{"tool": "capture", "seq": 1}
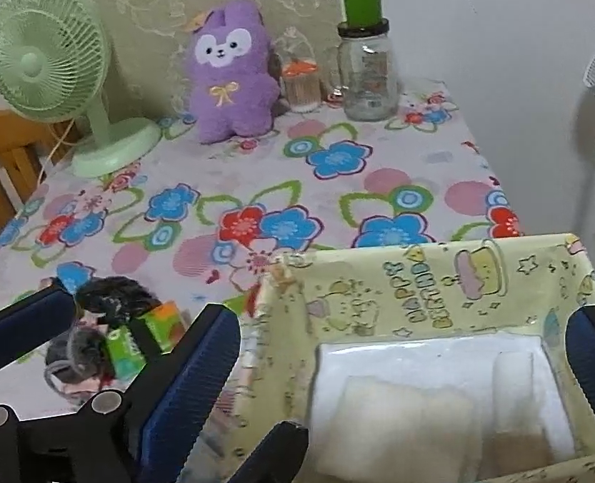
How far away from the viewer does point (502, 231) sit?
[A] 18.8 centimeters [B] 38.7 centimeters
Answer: [B]
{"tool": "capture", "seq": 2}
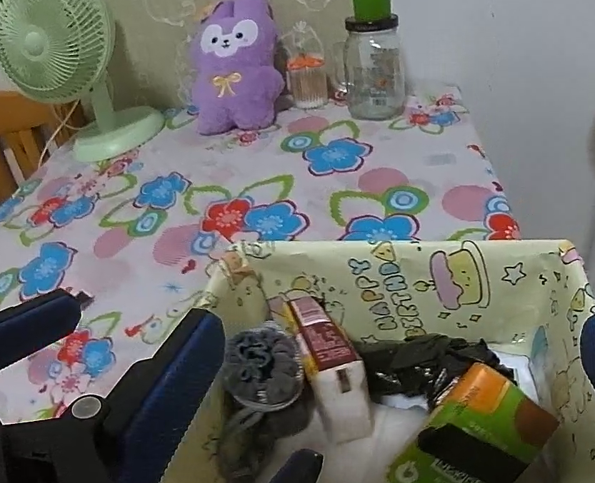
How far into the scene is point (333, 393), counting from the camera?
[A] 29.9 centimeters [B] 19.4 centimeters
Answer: [B]
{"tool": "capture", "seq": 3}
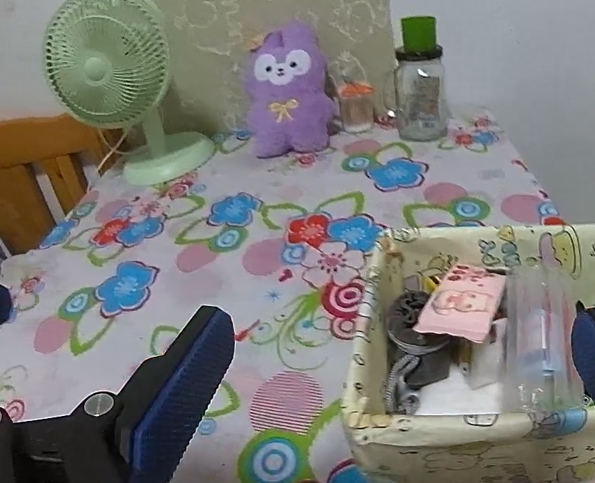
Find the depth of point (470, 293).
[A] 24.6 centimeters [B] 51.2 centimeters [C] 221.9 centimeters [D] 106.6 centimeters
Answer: [A]
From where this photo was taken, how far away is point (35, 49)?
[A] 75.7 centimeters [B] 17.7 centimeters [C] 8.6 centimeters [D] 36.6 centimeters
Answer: [A]
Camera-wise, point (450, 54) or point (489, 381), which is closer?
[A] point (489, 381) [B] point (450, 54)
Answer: [A]
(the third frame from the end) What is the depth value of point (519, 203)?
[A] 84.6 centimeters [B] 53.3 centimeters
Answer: [A]
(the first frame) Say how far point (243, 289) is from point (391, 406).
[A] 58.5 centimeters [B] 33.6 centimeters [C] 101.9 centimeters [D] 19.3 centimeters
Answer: [D]
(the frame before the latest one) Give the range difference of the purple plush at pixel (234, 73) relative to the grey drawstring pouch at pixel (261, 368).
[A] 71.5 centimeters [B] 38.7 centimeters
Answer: [B]
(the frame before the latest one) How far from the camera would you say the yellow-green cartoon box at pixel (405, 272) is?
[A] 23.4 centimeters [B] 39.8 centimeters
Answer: [A]
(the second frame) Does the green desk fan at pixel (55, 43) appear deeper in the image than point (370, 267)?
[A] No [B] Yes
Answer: [B]
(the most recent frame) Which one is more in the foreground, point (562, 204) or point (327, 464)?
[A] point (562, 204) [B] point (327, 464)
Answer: [B]
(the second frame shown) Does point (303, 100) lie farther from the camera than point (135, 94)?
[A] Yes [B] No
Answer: [B]
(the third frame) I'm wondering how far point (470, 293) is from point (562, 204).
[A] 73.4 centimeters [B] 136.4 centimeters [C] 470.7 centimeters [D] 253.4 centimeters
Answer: [A]
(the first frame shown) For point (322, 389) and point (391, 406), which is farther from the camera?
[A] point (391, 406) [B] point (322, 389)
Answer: [B]
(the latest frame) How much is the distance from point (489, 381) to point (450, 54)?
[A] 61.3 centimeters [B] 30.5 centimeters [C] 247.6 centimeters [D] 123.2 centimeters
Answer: [A]
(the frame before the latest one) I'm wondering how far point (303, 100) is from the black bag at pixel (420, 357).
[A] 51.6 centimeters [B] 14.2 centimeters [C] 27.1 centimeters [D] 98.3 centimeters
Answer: [A]
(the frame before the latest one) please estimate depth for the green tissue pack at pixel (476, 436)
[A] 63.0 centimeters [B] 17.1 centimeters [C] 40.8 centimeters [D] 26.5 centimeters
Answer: [B]
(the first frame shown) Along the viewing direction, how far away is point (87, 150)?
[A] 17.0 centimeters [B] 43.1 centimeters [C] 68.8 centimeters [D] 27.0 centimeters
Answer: [C]
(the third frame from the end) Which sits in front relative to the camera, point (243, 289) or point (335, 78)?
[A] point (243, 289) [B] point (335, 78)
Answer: [A]
